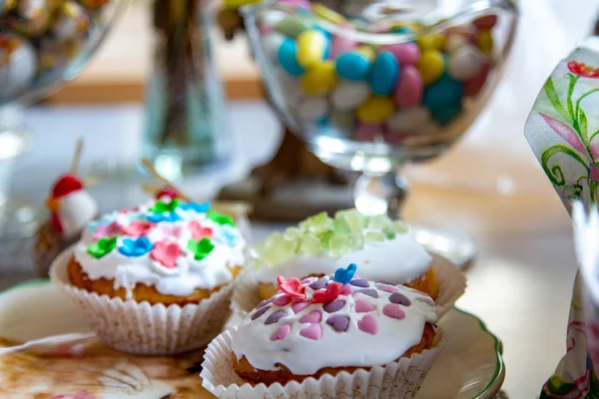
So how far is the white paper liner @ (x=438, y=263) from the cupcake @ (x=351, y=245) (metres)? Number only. 0.042
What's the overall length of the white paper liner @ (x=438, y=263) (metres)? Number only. 0.082
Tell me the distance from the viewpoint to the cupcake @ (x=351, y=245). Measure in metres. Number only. 0.432
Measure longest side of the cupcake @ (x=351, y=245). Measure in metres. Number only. 0.069
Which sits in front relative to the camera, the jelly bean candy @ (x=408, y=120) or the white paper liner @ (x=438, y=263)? white paper liner
